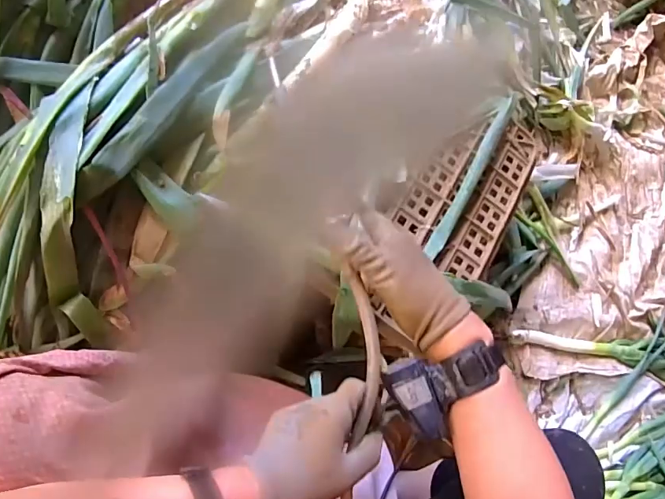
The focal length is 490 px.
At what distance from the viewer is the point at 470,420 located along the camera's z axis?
36.4cm

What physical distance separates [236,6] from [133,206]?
28.8cm

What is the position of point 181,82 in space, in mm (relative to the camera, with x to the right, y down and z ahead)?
(-155, -186, 488)

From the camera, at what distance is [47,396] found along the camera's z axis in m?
0.311

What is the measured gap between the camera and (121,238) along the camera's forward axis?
491 millimetres

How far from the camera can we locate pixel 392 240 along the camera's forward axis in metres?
0.428

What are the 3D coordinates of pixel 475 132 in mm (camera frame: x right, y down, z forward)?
(221, -180, 703)

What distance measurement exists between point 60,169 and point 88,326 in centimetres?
18.6

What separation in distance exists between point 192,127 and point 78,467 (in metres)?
0.369

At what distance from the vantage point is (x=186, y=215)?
515mm

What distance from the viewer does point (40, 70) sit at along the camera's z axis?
1.625ft

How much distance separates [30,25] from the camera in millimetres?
518

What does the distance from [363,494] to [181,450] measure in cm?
21.5

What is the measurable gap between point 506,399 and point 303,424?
6.39 inches

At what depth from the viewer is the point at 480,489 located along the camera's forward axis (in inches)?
13.61

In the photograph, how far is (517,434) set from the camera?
34.0cm

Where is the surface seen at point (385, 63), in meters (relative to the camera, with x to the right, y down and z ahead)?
(0.080, -0.257, 0.635)
